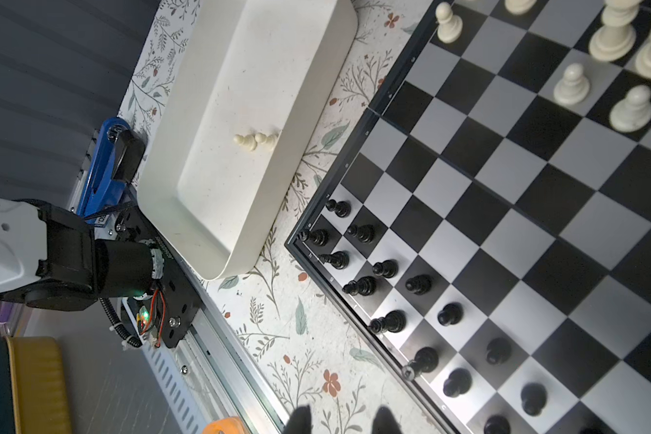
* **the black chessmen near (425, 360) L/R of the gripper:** right
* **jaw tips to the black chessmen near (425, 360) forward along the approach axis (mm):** 86
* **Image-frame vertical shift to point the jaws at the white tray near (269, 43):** up
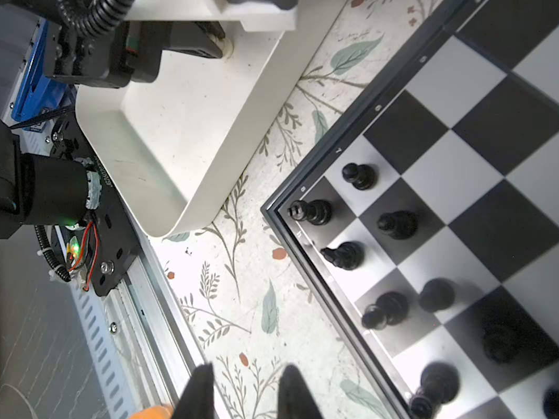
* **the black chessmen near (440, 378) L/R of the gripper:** right
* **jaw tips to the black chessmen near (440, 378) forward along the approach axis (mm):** 30
